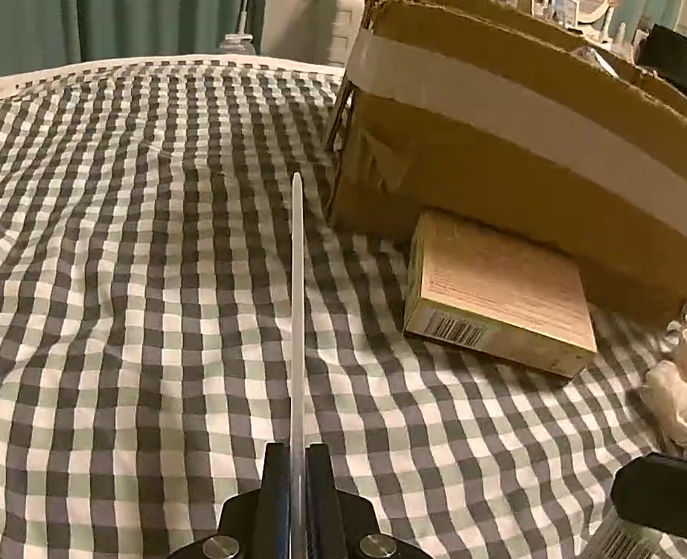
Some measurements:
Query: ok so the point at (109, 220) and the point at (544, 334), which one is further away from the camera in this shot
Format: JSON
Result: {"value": "point at (109, 220)"}
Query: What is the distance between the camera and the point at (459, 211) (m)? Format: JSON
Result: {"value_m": 0.249}
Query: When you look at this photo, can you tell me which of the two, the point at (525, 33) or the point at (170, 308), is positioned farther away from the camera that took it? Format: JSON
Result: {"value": "point at (525, 33)"}
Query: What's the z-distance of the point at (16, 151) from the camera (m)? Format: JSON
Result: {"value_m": 0.306}
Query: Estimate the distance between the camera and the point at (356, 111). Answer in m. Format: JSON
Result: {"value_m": 0.223}
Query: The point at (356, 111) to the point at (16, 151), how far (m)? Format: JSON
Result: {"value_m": 0.292}
